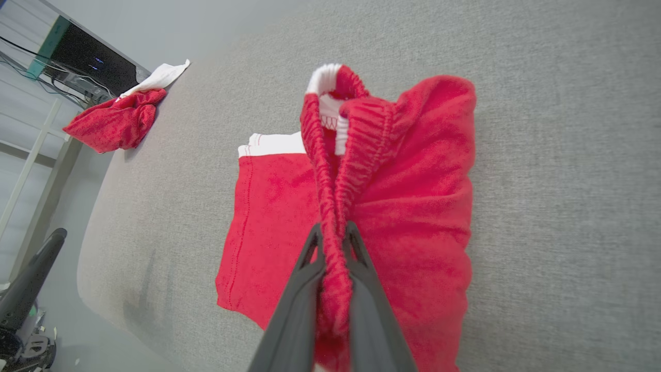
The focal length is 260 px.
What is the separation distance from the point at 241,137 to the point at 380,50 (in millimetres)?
169

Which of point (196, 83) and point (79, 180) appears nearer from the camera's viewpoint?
point (196, 83)

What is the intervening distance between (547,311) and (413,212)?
8.2 centimetres

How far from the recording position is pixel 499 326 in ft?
0.426

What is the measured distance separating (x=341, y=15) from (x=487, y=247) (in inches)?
11.12

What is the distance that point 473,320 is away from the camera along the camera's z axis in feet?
0.447

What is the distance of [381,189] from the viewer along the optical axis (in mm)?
127

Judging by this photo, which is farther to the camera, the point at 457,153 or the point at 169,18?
the point at 169,18

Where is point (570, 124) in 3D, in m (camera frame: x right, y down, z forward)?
(0.136, -0.035, 0.141)

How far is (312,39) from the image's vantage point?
0.294m

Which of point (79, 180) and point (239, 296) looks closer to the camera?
point (239, 296)

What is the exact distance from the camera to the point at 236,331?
0.216 m

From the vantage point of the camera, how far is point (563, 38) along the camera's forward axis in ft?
0.523

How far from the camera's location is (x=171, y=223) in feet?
0.992

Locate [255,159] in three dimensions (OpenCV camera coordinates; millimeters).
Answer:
(-69, -25, 238)

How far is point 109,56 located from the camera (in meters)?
1.399

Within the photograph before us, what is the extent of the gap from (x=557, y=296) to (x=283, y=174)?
0.189 m
